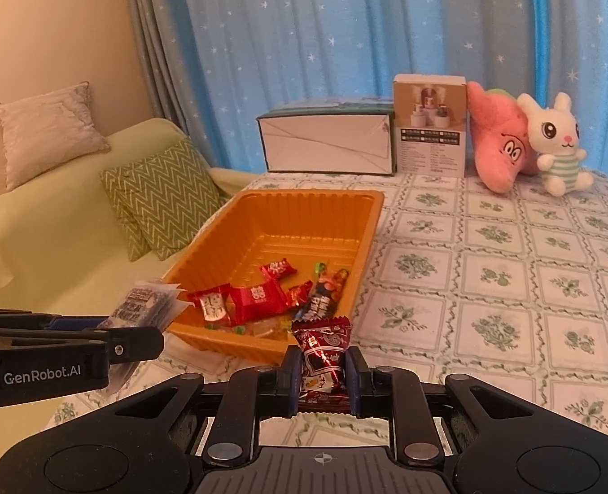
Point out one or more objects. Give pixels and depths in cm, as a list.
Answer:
- dark red candy (324, 350): 13.6 cm

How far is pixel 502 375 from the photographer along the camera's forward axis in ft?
0.820

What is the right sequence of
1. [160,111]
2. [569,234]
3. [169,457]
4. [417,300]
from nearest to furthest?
[169,457] → [417,300] → [569,234] → [160,111]

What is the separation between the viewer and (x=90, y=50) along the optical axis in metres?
1.124

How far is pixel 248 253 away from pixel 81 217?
0.989 meters

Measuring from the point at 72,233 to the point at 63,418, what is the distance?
102.1cm

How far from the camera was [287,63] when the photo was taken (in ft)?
3.266

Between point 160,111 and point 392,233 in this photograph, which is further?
point 160,111

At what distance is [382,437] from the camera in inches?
9.15

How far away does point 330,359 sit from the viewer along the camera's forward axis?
5.14 inches

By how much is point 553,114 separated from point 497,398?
59.7 cm

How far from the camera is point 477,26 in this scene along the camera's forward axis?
23.35 inches

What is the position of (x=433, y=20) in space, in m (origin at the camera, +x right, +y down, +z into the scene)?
(0.313, -0.582, 0.659)

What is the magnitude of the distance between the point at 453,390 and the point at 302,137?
2.058 ft

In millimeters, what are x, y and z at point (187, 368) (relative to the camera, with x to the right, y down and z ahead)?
(-125, 125, 323)

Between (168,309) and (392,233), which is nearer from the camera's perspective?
(168,309)

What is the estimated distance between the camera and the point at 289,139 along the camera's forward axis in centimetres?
66.0

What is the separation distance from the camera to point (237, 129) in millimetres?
1326
